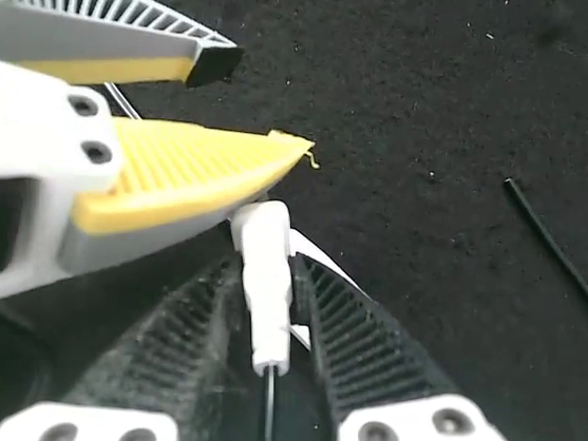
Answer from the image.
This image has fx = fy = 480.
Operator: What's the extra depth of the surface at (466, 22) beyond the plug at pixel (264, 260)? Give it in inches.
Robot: by 4.8 in
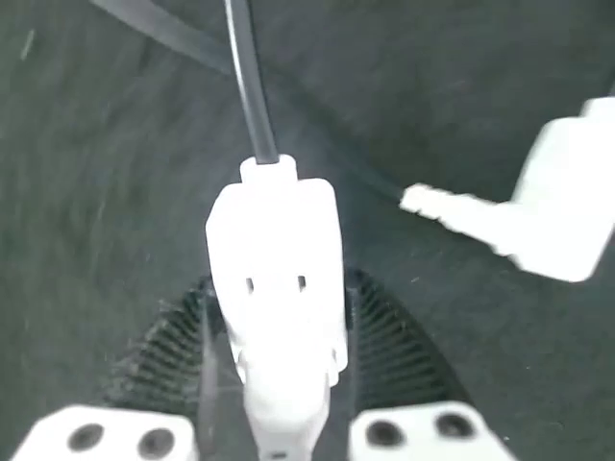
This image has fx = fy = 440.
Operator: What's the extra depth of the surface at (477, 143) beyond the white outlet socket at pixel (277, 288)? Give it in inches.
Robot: by 1.5 in
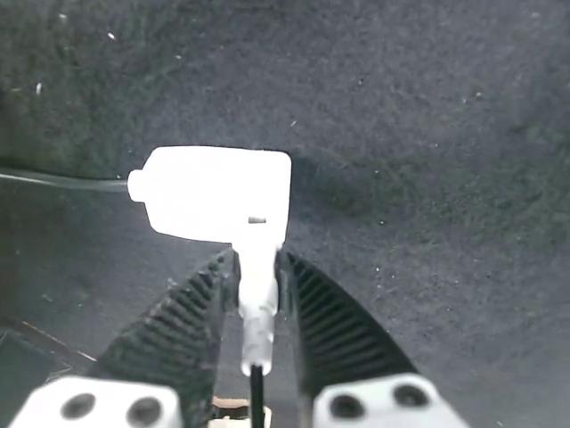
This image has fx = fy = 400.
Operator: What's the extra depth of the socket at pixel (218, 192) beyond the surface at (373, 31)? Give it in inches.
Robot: by 0.8 in
